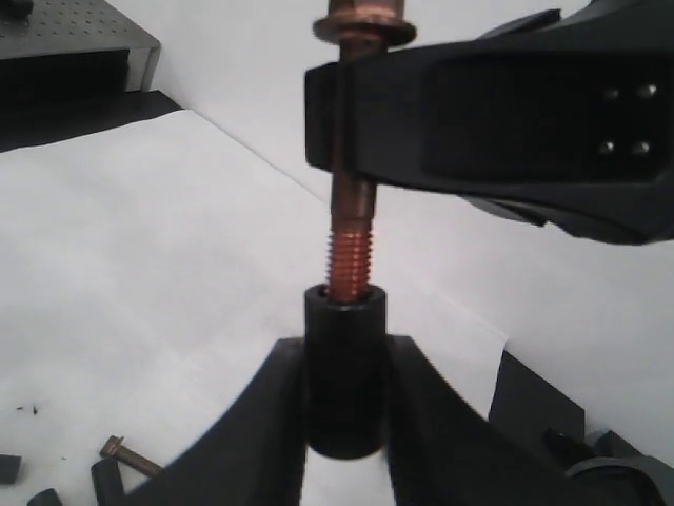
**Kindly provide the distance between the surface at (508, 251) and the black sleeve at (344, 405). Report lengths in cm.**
58.0 cm

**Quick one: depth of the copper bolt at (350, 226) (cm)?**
10.3 cm

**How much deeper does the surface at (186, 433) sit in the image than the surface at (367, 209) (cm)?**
31.6 cm

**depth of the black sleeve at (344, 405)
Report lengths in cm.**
10.5 cm

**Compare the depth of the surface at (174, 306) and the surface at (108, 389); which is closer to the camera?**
the surface at (108, 389)

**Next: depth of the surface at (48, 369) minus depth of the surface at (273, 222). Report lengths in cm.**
-27.0 cm

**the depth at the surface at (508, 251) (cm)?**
64.5 cm

